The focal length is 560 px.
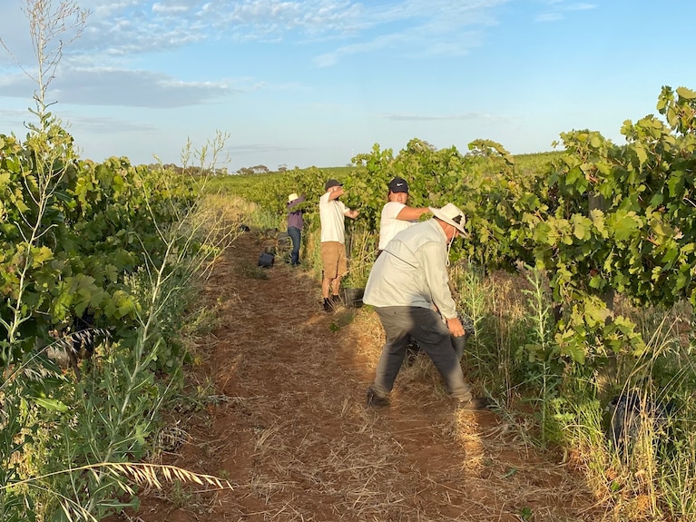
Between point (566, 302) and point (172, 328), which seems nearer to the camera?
point (566, 302)

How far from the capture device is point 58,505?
2798mm

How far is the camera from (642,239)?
11.0ft

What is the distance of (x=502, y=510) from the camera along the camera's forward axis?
11.6ft

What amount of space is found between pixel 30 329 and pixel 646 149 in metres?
3.67

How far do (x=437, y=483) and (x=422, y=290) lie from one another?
62.0 inches

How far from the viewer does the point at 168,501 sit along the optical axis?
11.6 feet

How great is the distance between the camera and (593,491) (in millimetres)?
3539

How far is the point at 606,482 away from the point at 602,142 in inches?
89.8

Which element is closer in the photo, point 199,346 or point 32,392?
point 32,392

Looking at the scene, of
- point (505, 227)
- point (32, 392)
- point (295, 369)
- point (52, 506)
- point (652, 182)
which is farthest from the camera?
point (295, 369)

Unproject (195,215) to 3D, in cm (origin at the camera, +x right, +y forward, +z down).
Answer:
(-81, 303, -24)

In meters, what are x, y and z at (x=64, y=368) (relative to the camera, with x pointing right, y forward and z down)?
(-2.66, 5.36, 1.01)

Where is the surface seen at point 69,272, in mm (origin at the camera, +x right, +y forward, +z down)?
(-1440, 2951, 61)

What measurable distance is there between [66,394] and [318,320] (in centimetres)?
488

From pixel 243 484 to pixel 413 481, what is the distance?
117cm

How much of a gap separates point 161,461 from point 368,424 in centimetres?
170

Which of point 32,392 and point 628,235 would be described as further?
point 628,235

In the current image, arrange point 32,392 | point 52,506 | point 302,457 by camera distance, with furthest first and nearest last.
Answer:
1. point 302,457
2. point 52,506
3. point 32,392

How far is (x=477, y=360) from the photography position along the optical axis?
553cm

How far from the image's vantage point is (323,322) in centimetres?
825

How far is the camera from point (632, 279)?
3.80 metres

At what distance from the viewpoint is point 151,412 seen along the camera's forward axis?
4318 mm
